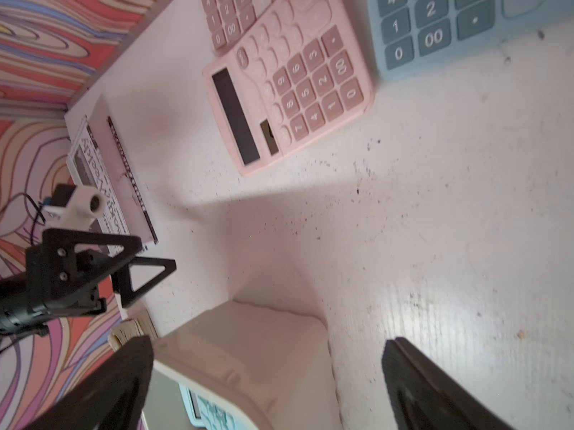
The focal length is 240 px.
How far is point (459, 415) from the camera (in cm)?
6.0
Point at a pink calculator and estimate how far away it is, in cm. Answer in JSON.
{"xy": [289, 84], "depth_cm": 22.6}
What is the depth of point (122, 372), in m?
0.079
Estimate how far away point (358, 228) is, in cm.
23.9
